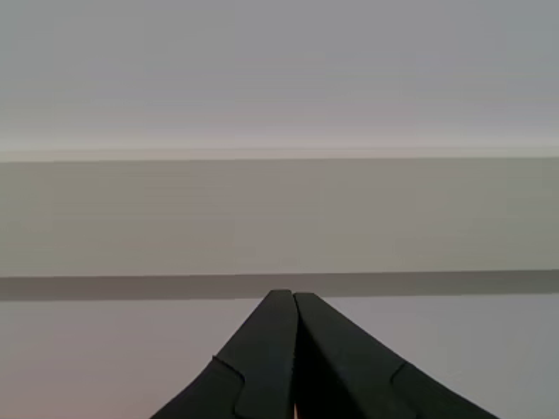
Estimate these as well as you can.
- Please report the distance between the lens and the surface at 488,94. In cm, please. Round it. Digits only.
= 24
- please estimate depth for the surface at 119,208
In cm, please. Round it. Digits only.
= 23
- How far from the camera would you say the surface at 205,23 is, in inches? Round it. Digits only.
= 9
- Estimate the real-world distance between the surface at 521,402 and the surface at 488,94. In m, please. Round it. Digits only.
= 0.13
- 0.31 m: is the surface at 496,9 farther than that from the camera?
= No.
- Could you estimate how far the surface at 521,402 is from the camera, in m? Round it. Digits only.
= 0.25
